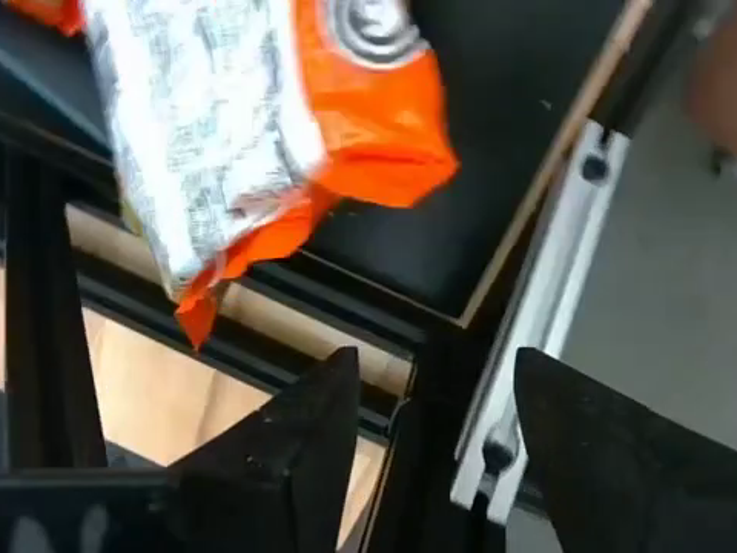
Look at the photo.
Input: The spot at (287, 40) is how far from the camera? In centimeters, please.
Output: 14.3
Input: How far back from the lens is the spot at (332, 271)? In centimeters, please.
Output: 24.5
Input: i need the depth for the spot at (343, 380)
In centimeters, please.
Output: 8.7
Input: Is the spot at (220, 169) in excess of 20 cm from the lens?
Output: nope
